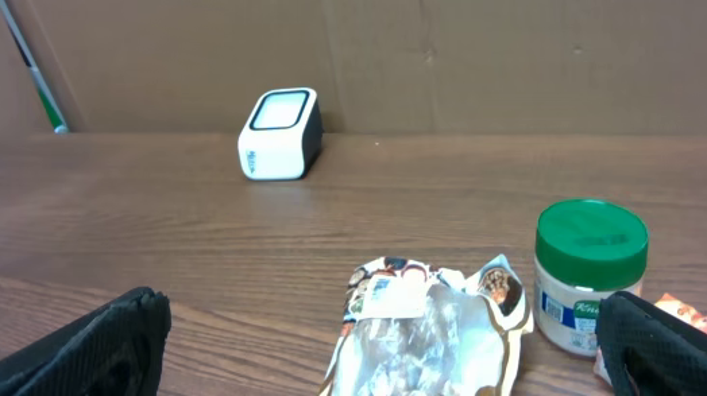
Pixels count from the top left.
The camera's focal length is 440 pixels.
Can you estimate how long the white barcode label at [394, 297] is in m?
0.045 m
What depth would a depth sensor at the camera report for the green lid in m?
0.269 m
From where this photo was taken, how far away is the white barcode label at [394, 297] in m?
0.308 m
